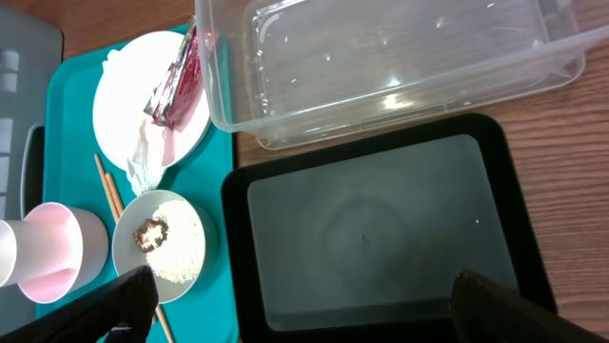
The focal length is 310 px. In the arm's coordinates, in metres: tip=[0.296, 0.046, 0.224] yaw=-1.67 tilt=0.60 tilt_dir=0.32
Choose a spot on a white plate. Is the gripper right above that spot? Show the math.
White plate: pixel (136, 66)
Spot straight below the gripper: (363, 229)
Gap right in the image ≈ -0.297 m
Gap up in the image ≈ 0.209 m
Image right, in the arm's axes = (cos(yaw), sin(yaw)) = (cos(-1.67), sin(-1.67)) = (-0.099, -0.995)
Image up, in the arm's axes = (-sin(yaw), cos(yaw)) = (0.995, -0.099)
Move = gap right × image right + gap up × image up = -0.297 × (-0.099, -0.995) + 0.209 × (0.995, -0.099) = (0.237, 0.275) m
Target = tip + move = (0.296, 0.046) + (0.237, 0.275) = (0.533, 0.321) m
Length of the move = √(0.237² + 0.275²) = 0.363 m
Lined up (within 0.02 m)? 0.363 ≥ 0.02, so no
